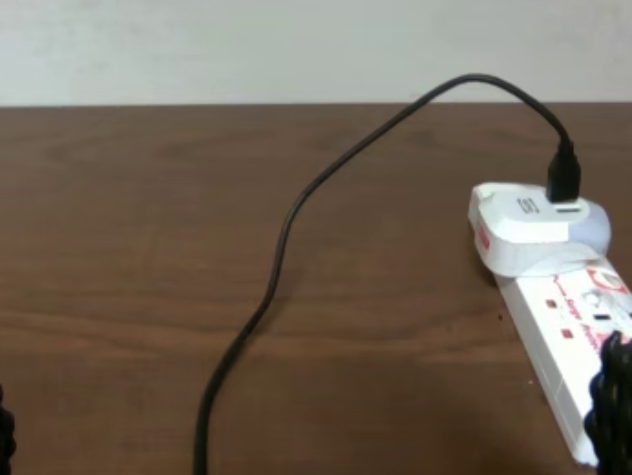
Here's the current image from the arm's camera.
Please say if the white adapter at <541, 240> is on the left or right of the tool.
Right
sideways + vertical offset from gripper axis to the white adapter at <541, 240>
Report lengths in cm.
13.7 cm right, then 8.3 cm down
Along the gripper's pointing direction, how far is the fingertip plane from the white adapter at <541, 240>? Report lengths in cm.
~21.2 cm
